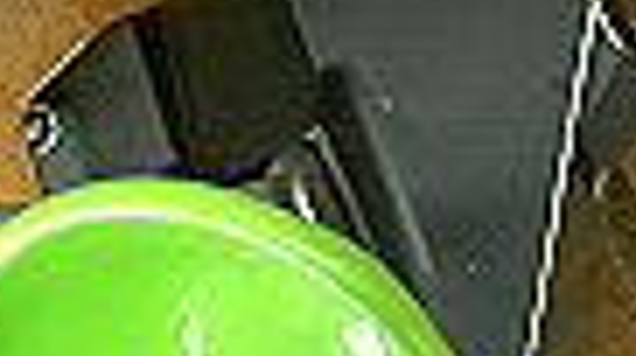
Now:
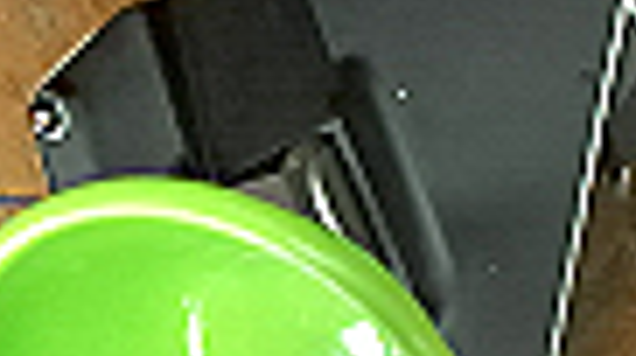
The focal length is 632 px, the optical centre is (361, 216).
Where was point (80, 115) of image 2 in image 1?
[72, 123]
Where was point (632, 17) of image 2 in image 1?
[598, 23]
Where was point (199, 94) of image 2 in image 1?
[187, 103]
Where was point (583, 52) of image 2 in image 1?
[555, 58]
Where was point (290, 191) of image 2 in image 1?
[274, 196]
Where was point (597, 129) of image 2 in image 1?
[569, 135]
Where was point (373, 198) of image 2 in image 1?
[354, 202]
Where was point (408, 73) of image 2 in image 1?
[387, 81]
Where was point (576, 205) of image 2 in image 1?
[549, 211]
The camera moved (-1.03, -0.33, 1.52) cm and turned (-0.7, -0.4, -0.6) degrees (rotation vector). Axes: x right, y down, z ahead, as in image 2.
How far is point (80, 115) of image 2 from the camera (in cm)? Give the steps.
In image 1: (72, 123)
Lens distortion: small
With the camera's turn undone = (72, 123) rotated by (0.7, 0.4, 0.6) degrees = (78, 112)
Disparity in y = 112 - 115 = -3 px, too small to triangulate
Estimated depth: about 71.9 cm
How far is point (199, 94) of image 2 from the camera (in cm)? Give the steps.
In image 1: (187, 103)
Lens distortion: small
With the camera's turn undone = (187, 103) rotated by (0.7, 0.4, 0.6) degrees = (193, 93)
Disparity in x = 193 - 199 = -6 px, too small to triangulate
Estimated depth: about 66.3 cm
